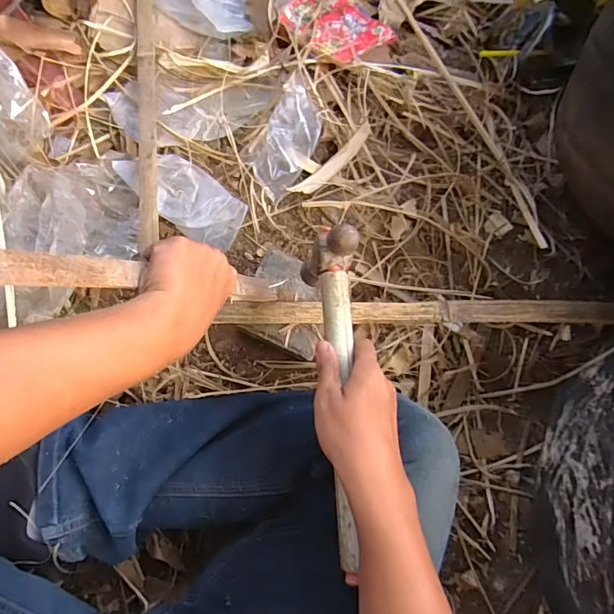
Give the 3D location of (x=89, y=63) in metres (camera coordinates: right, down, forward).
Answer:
(-0.297, -0.329, 0.592)

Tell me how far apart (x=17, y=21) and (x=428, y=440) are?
2.332ft

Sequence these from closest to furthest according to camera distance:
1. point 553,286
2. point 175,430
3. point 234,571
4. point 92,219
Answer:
1. point 234,571
2. point 175,430
3. point 92,219
4. point 553,286

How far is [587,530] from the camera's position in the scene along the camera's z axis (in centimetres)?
41.2

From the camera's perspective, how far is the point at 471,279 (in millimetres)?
583

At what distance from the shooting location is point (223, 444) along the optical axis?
441 mm

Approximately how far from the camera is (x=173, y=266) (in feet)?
1.091

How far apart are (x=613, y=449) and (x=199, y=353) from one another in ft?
1.389

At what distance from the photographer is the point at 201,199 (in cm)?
55.5

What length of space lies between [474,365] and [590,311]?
0.134m

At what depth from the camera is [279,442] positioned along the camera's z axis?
0.425 meters

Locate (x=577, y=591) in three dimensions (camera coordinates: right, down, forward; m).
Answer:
(0.243, 0.259, 0.420)

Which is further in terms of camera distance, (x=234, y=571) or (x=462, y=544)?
(x=462, y=544)

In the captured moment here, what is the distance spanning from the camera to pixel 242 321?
0.474 m

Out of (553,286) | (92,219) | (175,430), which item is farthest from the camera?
(553,286)

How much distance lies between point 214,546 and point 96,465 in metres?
0.166

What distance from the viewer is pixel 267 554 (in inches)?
15.49

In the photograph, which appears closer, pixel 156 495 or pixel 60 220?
pixel 156 495

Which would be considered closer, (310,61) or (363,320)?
(363,320)

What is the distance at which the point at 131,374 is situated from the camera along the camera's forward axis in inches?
11.08

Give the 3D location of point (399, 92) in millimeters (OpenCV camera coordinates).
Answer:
(116, -276, 598)

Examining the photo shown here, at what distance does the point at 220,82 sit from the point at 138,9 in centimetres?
17.2

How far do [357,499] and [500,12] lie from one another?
71.5 cm
